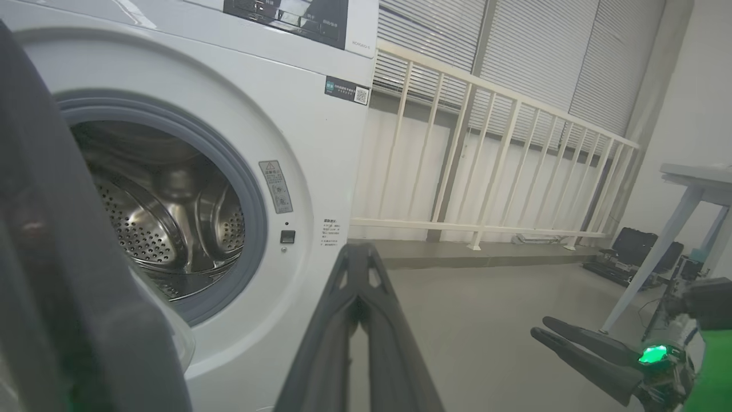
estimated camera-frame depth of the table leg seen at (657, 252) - 101.6 cm
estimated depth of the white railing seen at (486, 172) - 176.5 cm
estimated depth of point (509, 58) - 163.7 cm
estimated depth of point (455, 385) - 82.9 cm
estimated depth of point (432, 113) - 149.9 cm
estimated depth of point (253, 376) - 47.6 cm
